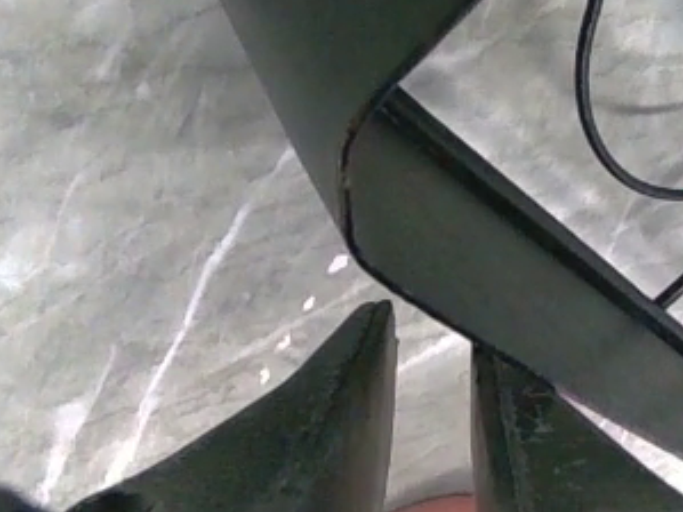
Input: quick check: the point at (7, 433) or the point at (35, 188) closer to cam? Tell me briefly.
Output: The nearer one is the point at (35, 188).
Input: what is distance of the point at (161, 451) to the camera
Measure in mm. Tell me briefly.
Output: 205 millimetres from the camera.
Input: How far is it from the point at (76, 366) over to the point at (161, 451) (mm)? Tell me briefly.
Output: About 32 millimetres.
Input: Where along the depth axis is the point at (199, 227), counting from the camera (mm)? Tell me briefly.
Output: The point at (199, 227) sits about 170 millimetres away.
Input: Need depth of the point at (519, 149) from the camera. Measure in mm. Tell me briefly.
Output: It's 183 millimetres away.
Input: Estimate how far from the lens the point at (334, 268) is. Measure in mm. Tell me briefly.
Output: 188 millimetres.
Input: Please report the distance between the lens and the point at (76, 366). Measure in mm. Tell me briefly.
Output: About 181 millimetres.
